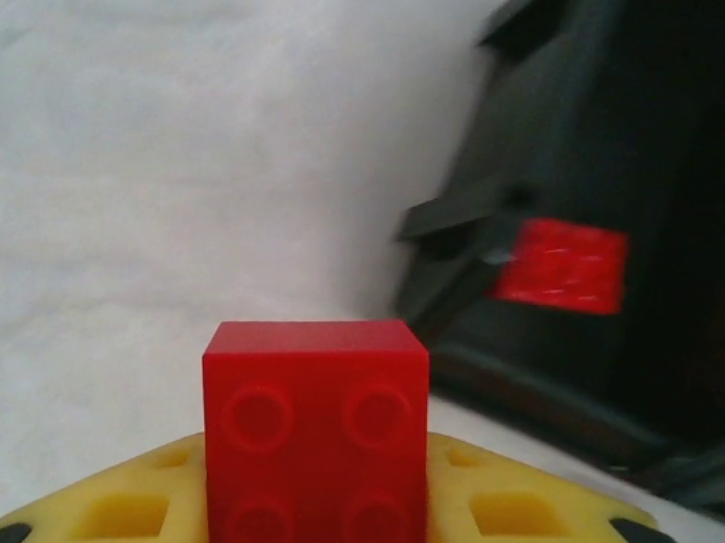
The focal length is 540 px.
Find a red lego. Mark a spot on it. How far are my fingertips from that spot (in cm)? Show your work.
Where the fingertips would meet: pixel (316, 465), depth ≈ 9.3 cm
Red lego: pixel (314, 404), depth ≈ 7.1 cm
Ahead = object depth - fingertip depth = 7.1 - 9.3 = -2.2 cm
Right of the fingertips ≈ 0.0 cm
Down from the fingertips ≈ -1.6 cm
Distance = √(ahead² + right² + down²) = √((-2.2)² + 0.0² + (-1.6)²) = 2.7 cm
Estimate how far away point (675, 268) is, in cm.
22.1
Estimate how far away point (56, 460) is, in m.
0.182
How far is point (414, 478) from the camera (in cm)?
7.1
